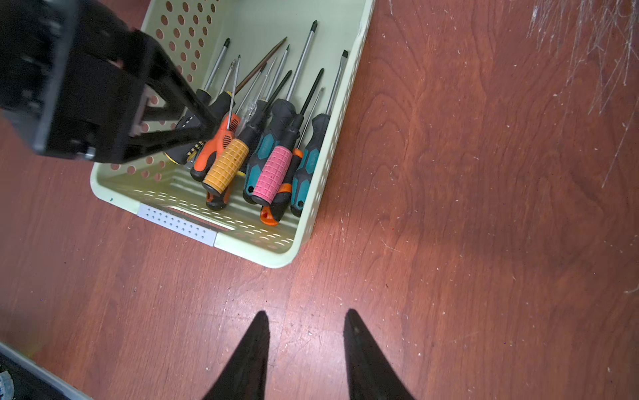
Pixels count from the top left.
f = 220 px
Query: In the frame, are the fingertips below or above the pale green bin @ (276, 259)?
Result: Below
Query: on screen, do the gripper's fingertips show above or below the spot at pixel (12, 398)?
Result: Above
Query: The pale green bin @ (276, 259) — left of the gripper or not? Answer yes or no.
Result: Yes
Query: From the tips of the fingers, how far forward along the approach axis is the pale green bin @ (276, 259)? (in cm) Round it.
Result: 6 centimeters
